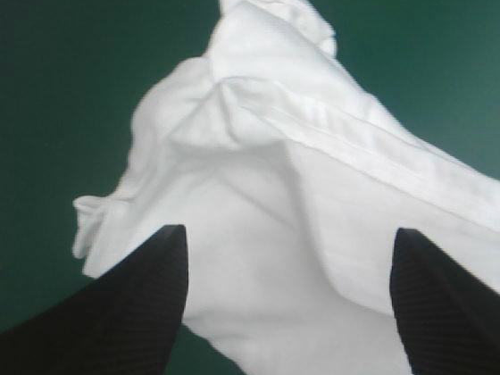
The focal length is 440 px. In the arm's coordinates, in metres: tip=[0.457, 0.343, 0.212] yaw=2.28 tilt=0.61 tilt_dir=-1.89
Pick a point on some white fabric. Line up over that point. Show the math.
White fabric: at (290, 176)
Going straight down, the gripper lands at: (363, 236)
Error right in the picture: about -0.039 m
Error up in the picture: about 0.032 m
Picture right, in the arm's axes = (cos(yaw), sin(yaw)) = (cos(2.28), sin(2.28)) = (-0.651, 0.759)
Picture up, in the arm's axes = (-sin(yaw), cos(yaw)) = (-0.759, -0.651)
Move = error right * picture right + error up * picture up = -0.039 * (-0.651, 0.759) + 0.032 * (-0.759, -0.651) = (0.001, -0.050) m
Goal = tip + move = (0.457, 0.343) + (0.001, -0.050) = (0.458, 0.293) m
Length of the move = sqrt(0.001^2 + (-0.050)^2) = 0.050 m
Already lined up (within 0.02 m)? 0.050 >= 0.02, so no
